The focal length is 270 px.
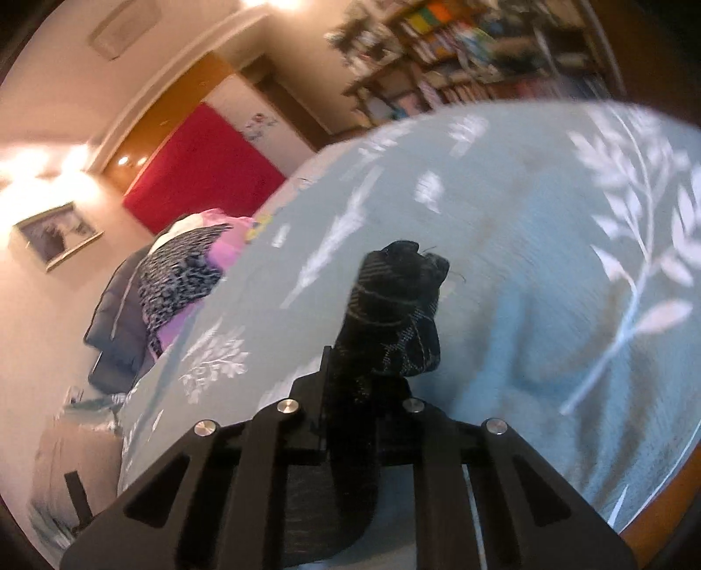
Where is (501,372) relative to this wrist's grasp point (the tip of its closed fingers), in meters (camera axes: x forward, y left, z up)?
(0.013, -0.094, -0.017)

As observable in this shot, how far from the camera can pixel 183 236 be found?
133.5 centimetres

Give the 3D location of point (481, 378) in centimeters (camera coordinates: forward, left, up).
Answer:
(15.0, -8.5, -5.8)

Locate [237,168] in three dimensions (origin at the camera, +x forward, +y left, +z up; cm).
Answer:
(295.1, 138.0, 148.7)

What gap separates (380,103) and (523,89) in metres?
2.096

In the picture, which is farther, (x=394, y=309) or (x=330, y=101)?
(x=330, y=101)

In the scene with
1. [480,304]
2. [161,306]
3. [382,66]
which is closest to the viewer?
[480,304]

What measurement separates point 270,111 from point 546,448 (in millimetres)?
4237

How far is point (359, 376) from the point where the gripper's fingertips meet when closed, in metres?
0.040

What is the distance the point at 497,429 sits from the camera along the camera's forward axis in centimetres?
6.4

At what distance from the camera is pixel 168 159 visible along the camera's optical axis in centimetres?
260.0

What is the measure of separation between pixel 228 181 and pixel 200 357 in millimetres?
3039

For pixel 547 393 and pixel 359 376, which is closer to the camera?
pixel 359 376

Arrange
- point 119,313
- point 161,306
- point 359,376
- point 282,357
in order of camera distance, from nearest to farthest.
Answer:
point 359,376, point 282,357, point 161,306, point 119,313

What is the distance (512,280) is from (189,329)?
32.70 inches

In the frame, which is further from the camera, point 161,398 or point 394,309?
point 161,398

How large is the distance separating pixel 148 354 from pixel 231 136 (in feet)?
9.047

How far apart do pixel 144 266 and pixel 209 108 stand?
244.6cm

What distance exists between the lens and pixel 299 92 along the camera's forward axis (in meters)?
4.229

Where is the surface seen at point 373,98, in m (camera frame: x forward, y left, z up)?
(2.790, -0.326, 2.381)

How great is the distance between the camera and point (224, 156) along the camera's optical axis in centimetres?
283.6

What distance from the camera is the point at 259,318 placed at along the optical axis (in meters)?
0.476

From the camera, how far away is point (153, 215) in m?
2.821

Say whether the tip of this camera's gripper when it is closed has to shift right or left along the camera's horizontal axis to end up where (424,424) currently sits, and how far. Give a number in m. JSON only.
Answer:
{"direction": "right", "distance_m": 0.022}

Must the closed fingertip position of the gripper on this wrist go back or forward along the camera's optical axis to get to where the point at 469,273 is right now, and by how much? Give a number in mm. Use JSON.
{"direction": "forward", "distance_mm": 78}

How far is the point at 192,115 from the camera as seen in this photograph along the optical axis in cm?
245.4

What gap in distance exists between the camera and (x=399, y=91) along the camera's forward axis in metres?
2.476
